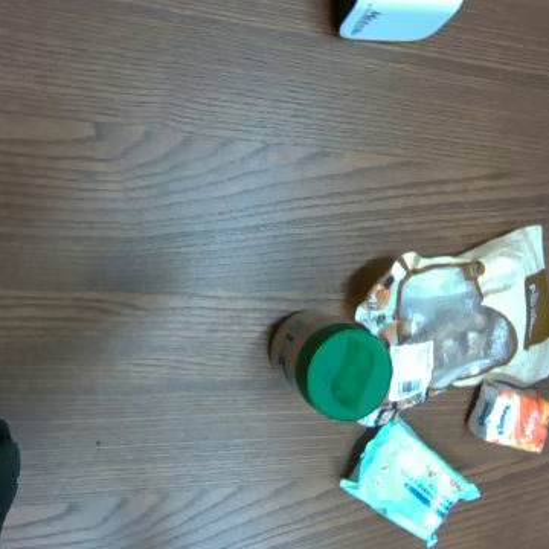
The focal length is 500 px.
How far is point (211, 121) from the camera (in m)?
0.381
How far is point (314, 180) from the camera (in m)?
0.410
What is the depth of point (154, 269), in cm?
37.7
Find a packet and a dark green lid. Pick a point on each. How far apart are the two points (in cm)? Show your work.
Packet: pixel (404, 481), depth ≈ 43.5 cm
Dark green lid: pixel (343, 359), depth ≈ 33.8 cm
Offset in the image plane ≈ 14.2 cm
Depth offset = 43.5 - 33.8 = 9.7 cm
Straight-line distance = sqrt(offset in the image plane^2 + depth offset^2) = sqrt(14.2^2 + 9.7^2) = 17.2 cm
